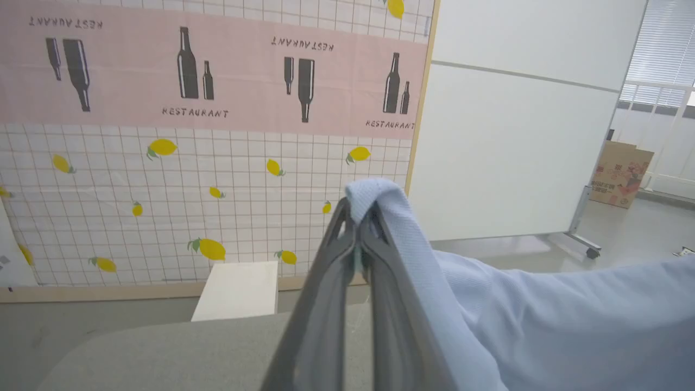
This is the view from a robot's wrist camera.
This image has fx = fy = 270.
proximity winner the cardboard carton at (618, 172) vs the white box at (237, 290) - The white box
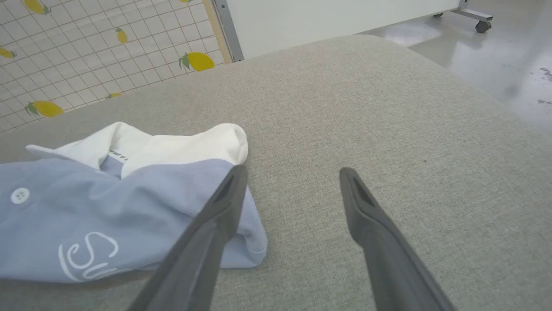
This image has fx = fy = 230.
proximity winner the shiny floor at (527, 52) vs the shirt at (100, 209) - The shirt
